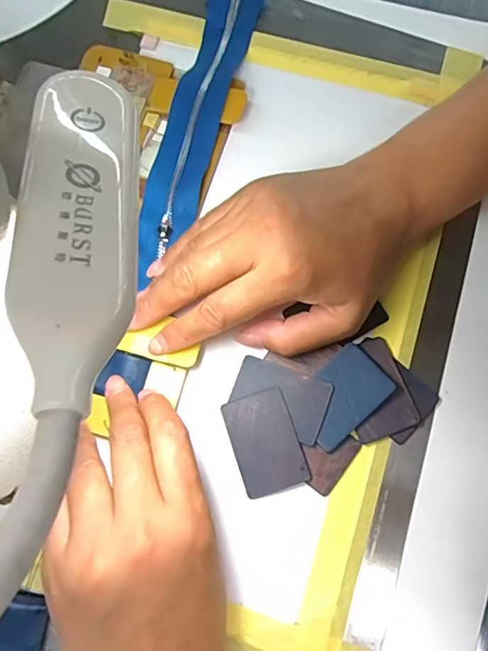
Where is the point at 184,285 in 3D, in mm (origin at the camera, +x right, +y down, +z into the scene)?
(-29, -20, 239)

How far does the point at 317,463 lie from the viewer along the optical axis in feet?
0.849

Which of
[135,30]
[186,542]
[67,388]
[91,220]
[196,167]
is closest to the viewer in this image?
[67,388]

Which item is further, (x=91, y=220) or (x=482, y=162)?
(x=482, y=162)

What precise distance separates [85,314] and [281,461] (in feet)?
0.574

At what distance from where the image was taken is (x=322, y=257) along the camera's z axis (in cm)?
23.1

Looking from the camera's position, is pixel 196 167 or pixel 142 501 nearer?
pixel 142 501

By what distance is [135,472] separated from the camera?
21.0 cm

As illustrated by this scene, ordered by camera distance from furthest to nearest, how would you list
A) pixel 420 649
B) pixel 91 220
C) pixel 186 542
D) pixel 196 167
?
pixel 196 167
pixel 420 649
pixel 186 542
pixel 91 220

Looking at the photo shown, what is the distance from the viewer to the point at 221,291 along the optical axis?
0.783 feet

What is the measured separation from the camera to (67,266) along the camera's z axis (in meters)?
0.113

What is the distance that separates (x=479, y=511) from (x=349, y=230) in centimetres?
15.7

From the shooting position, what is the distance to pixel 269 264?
230 millimetres

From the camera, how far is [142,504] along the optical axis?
0.200 meters

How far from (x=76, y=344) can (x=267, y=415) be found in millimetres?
171

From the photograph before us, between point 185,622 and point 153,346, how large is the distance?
128mm

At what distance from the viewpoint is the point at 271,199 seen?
0.234m

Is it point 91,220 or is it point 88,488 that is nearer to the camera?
point 91,220

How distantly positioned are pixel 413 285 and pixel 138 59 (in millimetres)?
230

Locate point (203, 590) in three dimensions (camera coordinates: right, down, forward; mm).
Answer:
(-17, 111, 204)

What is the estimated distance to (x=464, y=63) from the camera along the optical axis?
318 mm

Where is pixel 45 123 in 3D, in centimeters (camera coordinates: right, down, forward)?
(-5.4, -5.5, 13.2)

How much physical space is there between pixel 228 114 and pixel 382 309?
151mm
